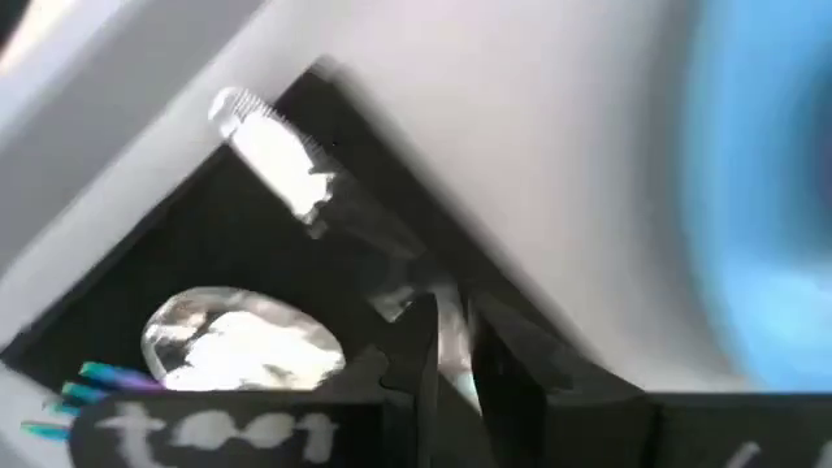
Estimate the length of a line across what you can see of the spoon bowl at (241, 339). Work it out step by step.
Actual span ≈ 5.1 cm
Opposite edges: (140, 339), (334, 337)
Span in the image = sqrt((334 - 140)^2 + (339 - 337)^2) = 194 px
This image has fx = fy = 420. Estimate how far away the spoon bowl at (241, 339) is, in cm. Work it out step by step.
Depth = focal length * actual span / span in the image = 420 * 5.1 / 194 = 11.0 cm
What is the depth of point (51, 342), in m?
0.112
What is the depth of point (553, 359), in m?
0.070
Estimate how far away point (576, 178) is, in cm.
14.6
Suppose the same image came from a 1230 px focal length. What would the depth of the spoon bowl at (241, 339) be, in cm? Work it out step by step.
Depth = focal length * actual span / span in the image = 1230 * 5.1 / 194 = 32.3 cm
